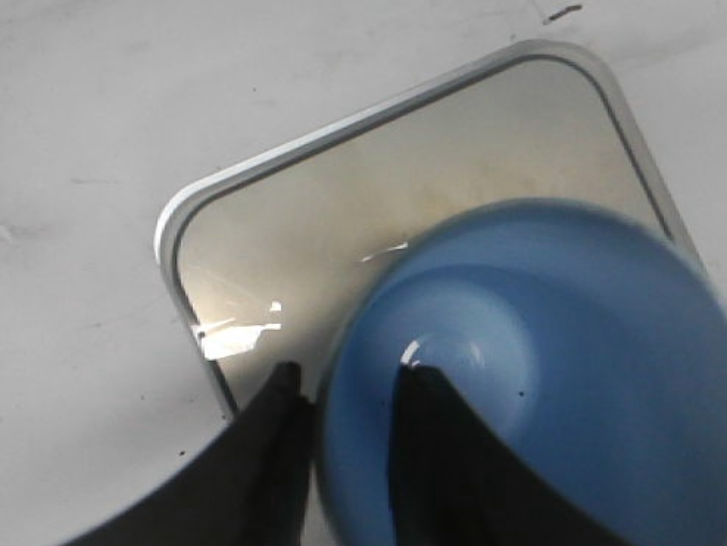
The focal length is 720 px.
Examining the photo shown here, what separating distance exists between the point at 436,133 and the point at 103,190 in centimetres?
11.0

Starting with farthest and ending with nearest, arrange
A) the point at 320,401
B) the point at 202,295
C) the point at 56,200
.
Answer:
1. the point at 56,200
2. the point at 202,295
3. the point at 320,401

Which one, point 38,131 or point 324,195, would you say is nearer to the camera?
point 324,195

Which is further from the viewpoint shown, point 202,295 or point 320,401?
point 202,295

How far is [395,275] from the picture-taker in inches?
7.11

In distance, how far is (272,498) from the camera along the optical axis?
8.9 cm

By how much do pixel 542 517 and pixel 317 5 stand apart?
200mm

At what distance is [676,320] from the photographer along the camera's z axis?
143 mm

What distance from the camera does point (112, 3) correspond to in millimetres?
235

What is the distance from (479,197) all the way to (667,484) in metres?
0.09

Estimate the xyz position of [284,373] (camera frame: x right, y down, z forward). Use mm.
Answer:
(-14, 17, 125)

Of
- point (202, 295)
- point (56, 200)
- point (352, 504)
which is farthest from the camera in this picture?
point (56, 200)

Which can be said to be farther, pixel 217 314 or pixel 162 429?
pixel 162 429

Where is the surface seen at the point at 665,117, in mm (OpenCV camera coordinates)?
(104, -53, 247)

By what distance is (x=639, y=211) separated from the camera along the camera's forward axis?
20.7cm

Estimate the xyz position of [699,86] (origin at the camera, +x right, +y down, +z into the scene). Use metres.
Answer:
(0.116, -0.064, 0.248)

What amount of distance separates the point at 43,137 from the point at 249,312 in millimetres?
96

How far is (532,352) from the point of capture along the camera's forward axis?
0.587ft

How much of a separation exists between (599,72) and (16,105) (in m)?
0.18

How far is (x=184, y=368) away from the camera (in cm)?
23.4

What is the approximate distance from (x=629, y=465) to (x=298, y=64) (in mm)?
159

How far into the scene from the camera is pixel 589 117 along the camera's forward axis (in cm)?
20.7

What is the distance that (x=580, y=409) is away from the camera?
0.17 m
